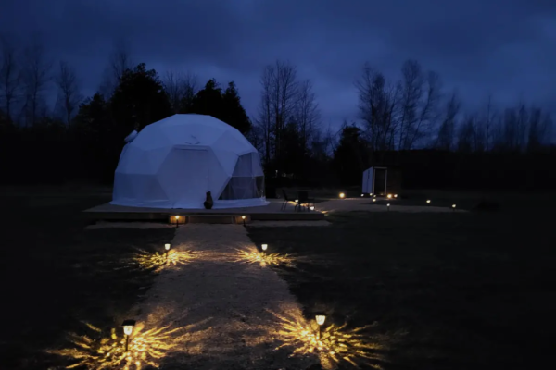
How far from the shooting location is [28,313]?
452 centimetres

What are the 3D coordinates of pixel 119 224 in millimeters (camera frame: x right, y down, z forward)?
(-4788, 1187, 12320)

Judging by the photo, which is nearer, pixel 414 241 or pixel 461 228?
pixel 414 241

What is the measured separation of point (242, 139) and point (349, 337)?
530 inches

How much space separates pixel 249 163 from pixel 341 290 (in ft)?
35.7

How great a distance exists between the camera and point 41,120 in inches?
1324

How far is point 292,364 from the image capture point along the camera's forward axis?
3.32 m

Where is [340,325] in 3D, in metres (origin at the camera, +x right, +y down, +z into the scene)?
(0.65, 1.46, 4.27)

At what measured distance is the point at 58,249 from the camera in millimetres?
8320

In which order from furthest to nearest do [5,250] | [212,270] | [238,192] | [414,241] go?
[238,192] > [414,241] > [5,250] > [212,270]

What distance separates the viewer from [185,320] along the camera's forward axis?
4.30 metres

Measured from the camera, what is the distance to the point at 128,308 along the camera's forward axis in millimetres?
4723

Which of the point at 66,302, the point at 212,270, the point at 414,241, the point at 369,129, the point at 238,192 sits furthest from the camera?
the point at 369,129

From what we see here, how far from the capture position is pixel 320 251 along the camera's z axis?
8430 millimetres

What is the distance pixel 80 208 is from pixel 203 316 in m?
14.4

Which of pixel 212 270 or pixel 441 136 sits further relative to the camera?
pixel 441 136

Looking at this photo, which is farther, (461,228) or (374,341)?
(461,228)

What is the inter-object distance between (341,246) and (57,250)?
588 centimetres

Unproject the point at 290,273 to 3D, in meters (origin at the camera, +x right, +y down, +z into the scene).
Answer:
(0.20, 1.40, 6.47)

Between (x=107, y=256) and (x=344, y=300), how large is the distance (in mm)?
4712

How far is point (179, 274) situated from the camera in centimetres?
621

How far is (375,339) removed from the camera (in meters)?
3.94

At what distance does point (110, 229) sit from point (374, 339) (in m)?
9.16
